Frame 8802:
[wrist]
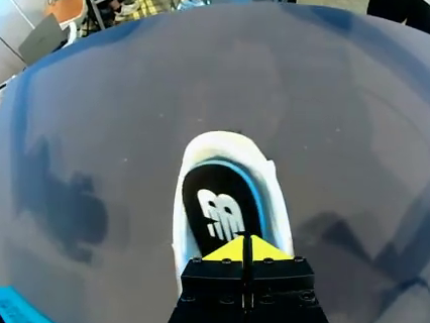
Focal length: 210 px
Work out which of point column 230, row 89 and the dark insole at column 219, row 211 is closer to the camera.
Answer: The dark insole at column 219, row 211
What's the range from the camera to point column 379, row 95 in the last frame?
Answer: Around 24cm
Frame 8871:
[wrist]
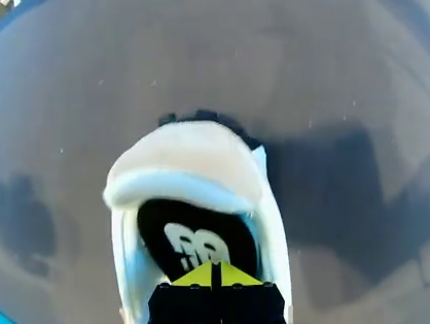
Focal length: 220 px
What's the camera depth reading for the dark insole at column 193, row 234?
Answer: Around 10cm
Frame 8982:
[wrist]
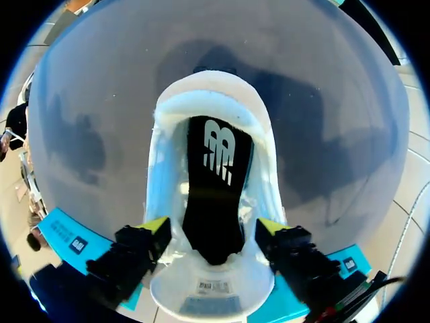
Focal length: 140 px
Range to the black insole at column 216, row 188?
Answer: Around 14cm
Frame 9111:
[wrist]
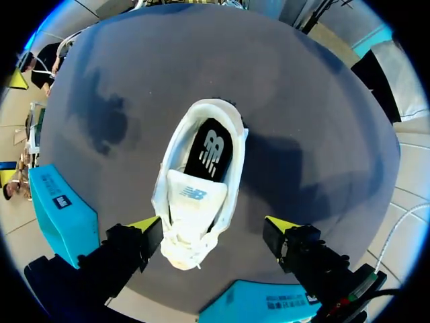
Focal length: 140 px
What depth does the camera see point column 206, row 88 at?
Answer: Around 22cm
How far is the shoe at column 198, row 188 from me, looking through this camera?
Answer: Around 14cm
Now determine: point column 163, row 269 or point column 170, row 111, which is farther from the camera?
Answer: Point column 163, row 269
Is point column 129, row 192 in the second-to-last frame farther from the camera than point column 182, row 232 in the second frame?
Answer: Yep
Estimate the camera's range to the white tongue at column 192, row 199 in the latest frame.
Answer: Around 15cm
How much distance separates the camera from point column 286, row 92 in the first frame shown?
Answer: Around 26cm
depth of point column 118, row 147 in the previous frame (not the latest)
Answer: Around 18cm
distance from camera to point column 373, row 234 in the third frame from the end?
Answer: Around 16cm
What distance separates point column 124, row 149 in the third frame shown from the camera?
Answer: Around 18cm
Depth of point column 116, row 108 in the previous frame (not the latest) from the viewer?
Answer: Around 16cm
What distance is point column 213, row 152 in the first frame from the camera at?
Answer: Around 14cm
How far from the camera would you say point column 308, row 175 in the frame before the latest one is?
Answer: Around 17cm
